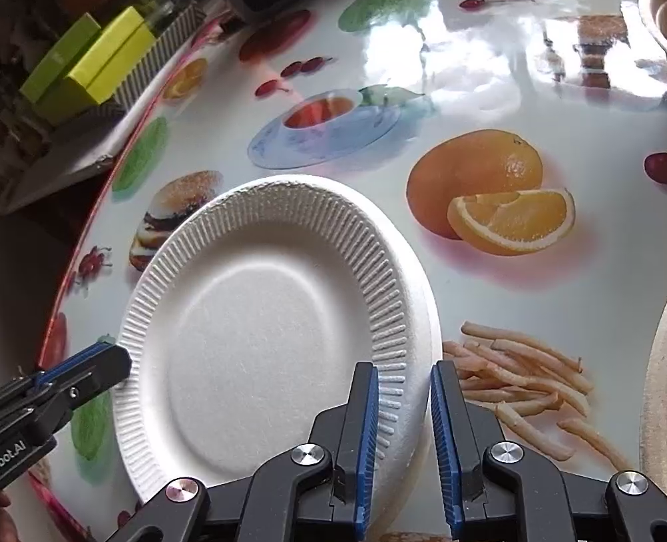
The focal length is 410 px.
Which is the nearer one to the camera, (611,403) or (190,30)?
(611,403)

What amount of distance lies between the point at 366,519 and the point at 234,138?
0.28 metres

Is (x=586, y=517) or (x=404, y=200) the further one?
(x=404, y=200)

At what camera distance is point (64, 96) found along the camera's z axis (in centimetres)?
48.4

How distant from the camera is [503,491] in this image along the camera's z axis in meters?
0.07

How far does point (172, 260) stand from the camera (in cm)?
20.9

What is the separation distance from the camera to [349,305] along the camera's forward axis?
156 millimetres

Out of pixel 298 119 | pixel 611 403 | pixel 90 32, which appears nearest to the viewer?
pixel 611 403

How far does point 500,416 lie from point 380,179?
12.7 centimetres

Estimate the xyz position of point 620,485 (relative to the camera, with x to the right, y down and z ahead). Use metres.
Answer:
(0.054, 0.043, 0.057)

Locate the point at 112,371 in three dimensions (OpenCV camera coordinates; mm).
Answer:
(-111, 49, 178)

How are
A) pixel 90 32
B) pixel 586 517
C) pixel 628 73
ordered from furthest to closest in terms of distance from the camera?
pixel 90 32 > pixel 628 73 > pixel 586 517

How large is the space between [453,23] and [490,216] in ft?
0.56

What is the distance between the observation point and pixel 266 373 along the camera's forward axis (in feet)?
0.55

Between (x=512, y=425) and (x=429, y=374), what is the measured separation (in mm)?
38

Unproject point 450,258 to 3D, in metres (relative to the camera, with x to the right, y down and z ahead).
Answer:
(0.048, -0.005, 0.165)

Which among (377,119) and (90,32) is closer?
(377,119)

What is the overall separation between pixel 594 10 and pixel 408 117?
15.7cm

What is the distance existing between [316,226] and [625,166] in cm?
13.9

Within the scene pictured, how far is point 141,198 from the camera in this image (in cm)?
32.5

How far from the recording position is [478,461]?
0.07 meters

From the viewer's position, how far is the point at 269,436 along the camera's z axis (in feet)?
0.51

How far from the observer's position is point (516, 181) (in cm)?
16.6
